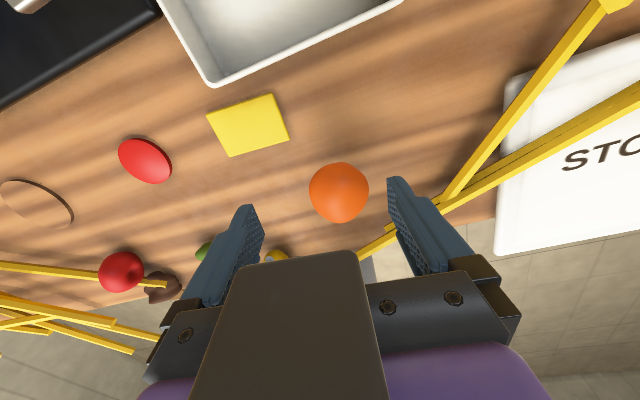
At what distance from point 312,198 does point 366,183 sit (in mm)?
64

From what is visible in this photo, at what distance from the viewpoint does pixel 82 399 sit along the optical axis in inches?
99.24

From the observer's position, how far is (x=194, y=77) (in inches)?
10.51

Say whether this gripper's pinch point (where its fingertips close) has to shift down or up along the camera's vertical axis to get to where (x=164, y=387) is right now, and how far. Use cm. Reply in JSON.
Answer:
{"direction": "down", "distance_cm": 4.2}

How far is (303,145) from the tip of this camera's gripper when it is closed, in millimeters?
174

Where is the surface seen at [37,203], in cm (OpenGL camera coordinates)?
(-47.3, -0.6, -37.8)

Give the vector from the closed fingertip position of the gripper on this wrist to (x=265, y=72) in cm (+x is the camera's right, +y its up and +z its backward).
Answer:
(-6.4, 15.3, -10.3)

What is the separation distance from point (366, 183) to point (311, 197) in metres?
0.07

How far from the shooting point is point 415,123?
0.947ft

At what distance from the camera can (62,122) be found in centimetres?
30.3

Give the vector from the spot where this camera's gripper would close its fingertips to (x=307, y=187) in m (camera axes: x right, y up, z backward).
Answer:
(-0.020, 0.025, -0.191)

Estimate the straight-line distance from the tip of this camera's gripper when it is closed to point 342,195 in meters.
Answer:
0.08

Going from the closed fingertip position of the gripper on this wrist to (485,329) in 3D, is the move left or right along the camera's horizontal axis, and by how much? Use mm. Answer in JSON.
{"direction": "right", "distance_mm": 38}

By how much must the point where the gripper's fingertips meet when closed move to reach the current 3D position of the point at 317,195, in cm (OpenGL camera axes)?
(-0.4, 1.0, -9.1)

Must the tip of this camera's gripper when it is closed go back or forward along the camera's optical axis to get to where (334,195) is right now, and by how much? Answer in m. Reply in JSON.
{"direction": "forward", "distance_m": 0.080}

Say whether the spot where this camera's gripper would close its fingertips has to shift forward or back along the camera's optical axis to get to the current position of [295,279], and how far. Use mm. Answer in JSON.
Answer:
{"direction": "back", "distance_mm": 108}

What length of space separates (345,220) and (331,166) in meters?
0.06

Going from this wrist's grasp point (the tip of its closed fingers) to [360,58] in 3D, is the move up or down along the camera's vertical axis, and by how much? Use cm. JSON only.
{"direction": "up", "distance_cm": 16.2}

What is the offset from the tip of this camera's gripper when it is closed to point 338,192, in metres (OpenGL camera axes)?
(0.018, 0.013, -0.079)

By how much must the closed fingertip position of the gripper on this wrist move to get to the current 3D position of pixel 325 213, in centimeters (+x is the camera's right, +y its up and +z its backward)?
(0.5, -1.0, -10.2)
